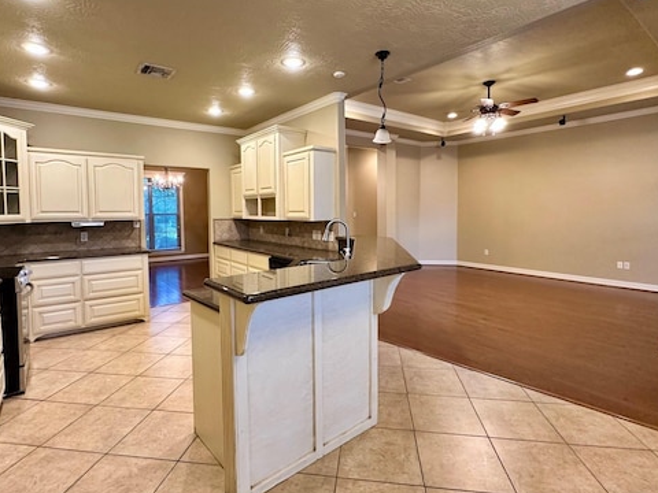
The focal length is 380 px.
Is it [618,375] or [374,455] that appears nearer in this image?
[374,455]

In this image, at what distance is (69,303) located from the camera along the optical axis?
3.92m

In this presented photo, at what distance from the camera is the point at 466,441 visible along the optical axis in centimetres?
229

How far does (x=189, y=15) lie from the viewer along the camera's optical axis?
239 cm

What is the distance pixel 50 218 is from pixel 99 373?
1.91 metres

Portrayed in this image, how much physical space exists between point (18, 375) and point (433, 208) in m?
7.20

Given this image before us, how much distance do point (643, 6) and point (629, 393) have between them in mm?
2767

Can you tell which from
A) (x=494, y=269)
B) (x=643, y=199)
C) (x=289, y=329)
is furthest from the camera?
(x=494, y=269)

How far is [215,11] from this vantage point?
235cm

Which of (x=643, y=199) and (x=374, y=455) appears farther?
(x=643, y=199)

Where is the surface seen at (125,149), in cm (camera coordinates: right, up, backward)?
(-266, 127, -485)

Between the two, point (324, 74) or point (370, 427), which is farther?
point (324, 74)

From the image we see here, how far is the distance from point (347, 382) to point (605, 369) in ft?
7.57

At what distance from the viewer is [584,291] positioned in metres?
5.76

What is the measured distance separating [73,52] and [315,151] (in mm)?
2269

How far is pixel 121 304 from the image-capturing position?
4.25 meters

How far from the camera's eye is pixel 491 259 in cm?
756

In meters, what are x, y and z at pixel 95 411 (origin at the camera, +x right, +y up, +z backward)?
(-1.56, -1.09, -2.57)

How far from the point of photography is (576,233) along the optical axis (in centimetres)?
634

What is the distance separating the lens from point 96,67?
3.20 meters

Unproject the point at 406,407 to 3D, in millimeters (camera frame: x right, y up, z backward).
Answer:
(518, -1078, -2644)

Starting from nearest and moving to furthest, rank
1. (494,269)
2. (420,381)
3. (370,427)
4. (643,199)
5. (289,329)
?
(289,329) → (370,427) → (420,381) → (643,199) → (494,269)

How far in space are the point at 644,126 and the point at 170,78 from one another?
21.0 ft
